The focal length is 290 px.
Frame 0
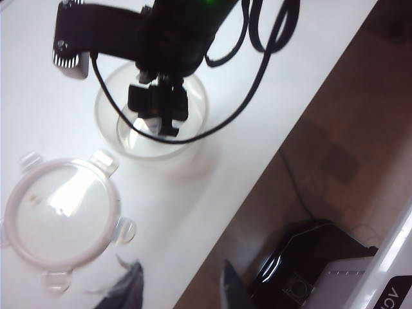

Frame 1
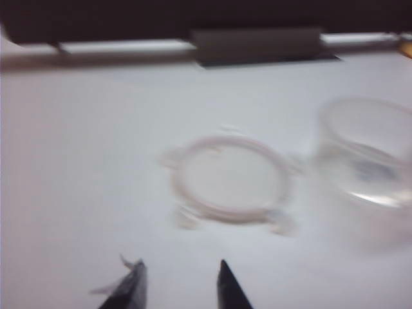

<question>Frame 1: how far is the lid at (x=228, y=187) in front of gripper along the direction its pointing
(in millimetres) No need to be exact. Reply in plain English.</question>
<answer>The approach depth from the fingertips to the lid at (x=228, y=187) is about 242 millimeters.</answer>
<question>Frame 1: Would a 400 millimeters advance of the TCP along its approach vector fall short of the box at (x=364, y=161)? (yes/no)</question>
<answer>No.</answer>
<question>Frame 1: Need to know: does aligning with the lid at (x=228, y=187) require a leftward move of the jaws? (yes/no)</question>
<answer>No.</answer>
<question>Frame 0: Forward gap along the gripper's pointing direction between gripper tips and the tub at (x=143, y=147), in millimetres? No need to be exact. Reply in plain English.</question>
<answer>The approach-axis offset between the TCP and the tub at (x=143, y=147) is 342 millimeters.</answer>
